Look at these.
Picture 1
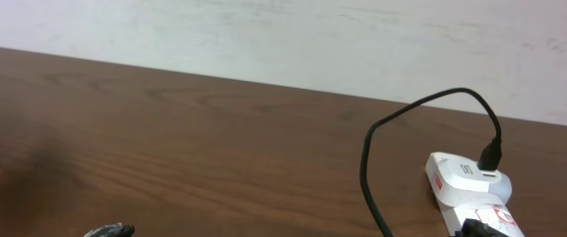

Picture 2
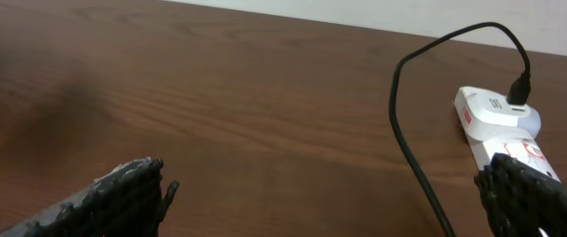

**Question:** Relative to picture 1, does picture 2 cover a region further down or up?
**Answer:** Down.

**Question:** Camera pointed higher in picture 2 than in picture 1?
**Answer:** No.

